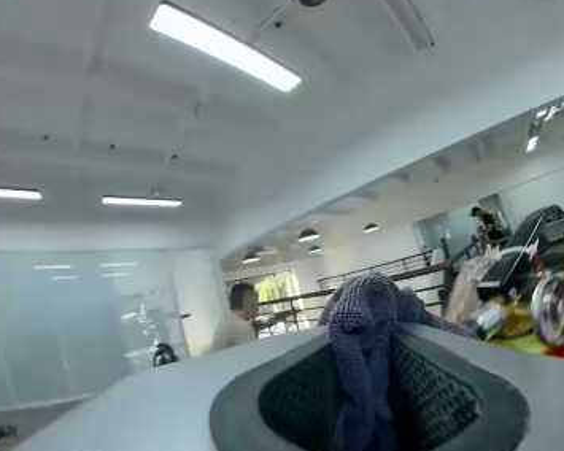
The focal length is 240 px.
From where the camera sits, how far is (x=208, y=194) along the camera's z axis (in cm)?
563.7

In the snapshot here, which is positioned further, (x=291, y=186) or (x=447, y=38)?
(x=291, y=186)

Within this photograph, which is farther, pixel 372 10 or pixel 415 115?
pixel 415 115

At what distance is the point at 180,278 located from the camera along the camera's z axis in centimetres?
498.8

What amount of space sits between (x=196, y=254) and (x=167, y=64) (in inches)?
147.27

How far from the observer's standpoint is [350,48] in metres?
2.330

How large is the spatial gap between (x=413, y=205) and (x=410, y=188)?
358mm

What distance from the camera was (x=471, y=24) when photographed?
1.594 m

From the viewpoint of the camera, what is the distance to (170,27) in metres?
1.296

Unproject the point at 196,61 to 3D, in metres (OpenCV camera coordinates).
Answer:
(-1.099, -1.832, 2.518)

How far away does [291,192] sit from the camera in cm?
384.3

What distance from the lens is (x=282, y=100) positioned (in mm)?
3255

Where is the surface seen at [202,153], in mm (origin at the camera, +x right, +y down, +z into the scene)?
(-1438, -1240, 4292)

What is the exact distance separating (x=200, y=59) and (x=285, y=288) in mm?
4241

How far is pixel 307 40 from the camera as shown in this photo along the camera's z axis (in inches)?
89.37

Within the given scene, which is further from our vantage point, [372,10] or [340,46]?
[340,46]

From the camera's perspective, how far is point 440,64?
77.44 inches

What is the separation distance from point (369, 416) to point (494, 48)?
3.232 meters

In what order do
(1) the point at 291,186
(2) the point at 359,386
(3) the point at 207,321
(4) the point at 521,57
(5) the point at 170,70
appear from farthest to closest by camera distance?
(3) the point at 207,321
(1) the point at 291,186
(5) the point at 170,70
(4) the point at 521,57
(2) the point at 359,386

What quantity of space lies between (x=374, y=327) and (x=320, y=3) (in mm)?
1861

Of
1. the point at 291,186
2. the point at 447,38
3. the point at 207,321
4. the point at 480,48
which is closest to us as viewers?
the point at 480,48

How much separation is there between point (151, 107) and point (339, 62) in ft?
8.387

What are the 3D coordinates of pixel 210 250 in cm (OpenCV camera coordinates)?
(-159.0, 54.4, 555.7)
